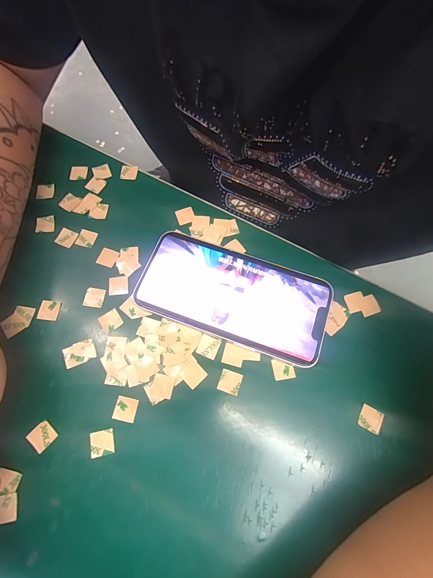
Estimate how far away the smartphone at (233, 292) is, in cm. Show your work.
Edge pixels: (146, 263), (324, 328)
Actual span across the view: about 14.9 cm
Apparent span = sqrt((324 - 146)^2 + (328 - 263)^2) = 189 px
Focal length: about 280 px
Distance = focal length * actual span / apparent span = 280 * 14.9 / 189 = 22.1 cm
